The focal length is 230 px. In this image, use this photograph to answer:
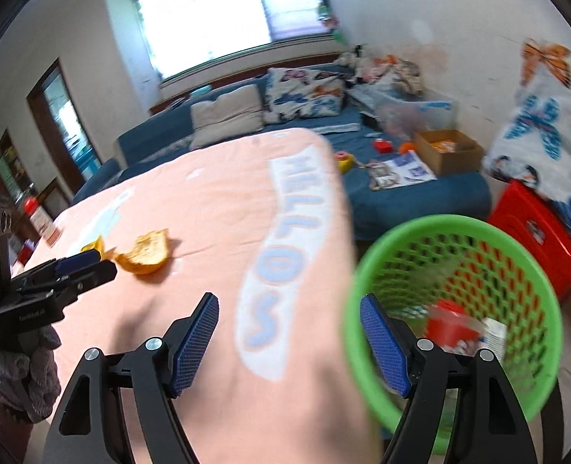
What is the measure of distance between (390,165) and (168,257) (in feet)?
2.853

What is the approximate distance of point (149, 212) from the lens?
1.363 ft

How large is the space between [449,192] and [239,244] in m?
0.770

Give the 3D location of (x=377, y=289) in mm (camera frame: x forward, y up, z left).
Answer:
(250, -65, -106)

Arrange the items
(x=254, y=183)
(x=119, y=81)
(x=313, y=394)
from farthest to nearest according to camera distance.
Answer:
(x=119, y=81) → (x=254, y=183) → (x=313, y=394)

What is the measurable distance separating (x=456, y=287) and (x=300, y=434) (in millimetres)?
307

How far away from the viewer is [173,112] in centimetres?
166.0

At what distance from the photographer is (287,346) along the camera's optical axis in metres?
0.184

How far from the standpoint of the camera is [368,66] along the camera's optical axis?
1.286 meters

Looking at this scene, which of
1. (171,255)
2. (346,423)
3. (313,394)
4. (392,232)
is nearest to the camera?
(346,423)

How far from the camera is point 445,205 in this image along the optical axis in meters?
0.676

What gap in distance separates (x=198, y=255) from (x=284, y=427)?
22.8 cm

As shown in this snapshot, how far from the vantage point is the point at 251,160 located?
0.457 meters

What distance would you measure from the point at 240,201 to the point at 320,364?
0.869ft

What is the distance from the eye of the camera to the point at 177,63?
6.457ft

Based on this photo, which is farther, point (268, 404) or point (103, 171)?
point (103, 171)

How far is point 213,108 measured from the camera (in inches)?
63.36

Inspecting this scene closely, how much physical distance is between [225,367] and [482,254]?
1.104ft

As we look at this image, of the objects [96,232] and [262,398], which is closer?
[262,398]

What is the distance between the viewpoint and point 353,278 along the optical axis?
220 millimetres

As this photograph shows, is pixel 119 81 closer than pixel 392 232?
No

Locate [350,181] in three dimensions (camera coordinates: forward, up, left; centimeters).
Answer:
(85.0, 19.2, -24.4)

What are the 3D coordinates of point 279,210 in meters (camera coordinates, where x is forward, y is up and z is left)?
(0.323, 0.030, 0.009)
